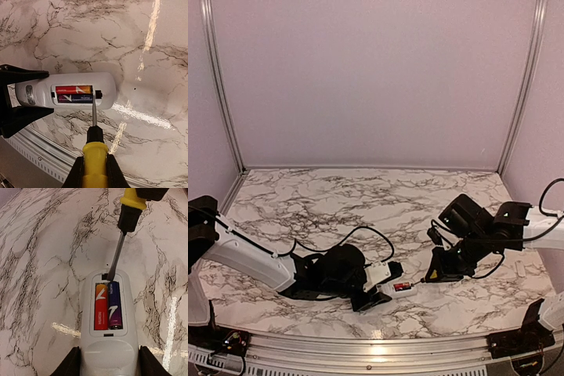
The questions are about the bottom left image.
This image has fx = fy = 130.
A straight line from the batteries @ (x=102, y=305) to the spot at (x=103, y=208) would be 21.5 cm long.
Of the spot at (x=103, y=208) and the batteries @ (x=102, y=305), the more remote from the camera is the spot at (x=103, y=208).
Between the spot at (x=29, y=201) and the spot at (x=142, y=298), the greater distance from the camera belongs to the spot at (x=29, y=201).
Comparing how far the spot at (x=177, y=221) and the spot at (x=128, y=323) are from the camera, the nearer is the spot at (x=128, y=323).
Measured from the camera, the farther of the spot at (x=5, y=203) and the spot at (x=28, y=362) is the spot at (x=5, y=203).
